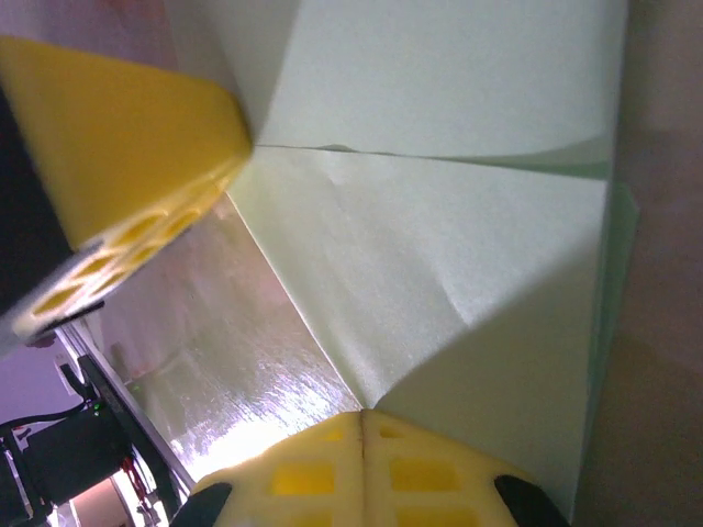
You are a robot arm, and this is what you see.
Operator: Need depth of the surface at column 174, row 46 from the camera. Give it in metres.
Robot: Approx. 0.103 m
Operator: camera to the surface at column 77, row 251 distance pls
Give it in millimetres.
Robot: Approx. 68 mm
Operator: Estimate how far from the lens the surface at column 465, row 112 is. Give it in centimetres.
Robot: Approx. 5.4 cm
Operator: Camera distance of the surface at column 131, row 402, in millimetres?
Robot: Approx. 330 mm
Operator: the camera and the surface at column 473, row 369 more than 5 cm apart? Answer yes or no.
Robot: Yes
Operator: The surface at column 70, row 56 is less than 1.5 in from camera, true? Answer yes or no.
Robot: No
